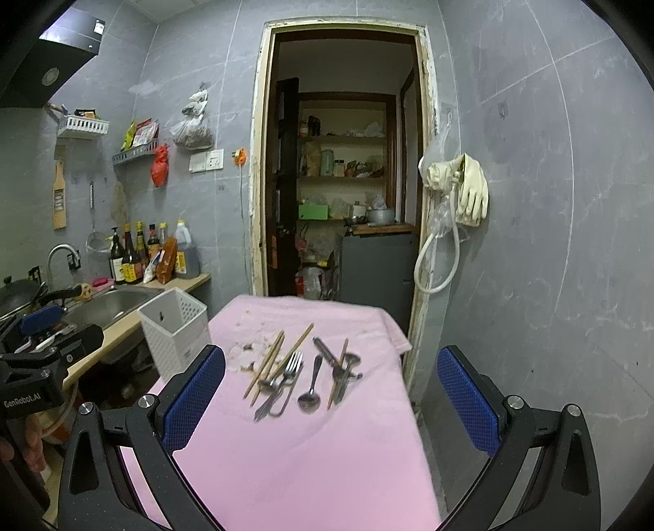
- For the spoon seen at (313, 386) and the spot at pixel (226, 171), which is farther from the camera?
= spot at pixel (226, 171)
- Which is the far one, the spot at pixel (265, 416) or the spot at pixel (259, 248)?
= spot at pixel (259, 248)
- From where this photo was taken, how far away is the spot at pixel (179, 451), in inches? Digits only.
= 9.6
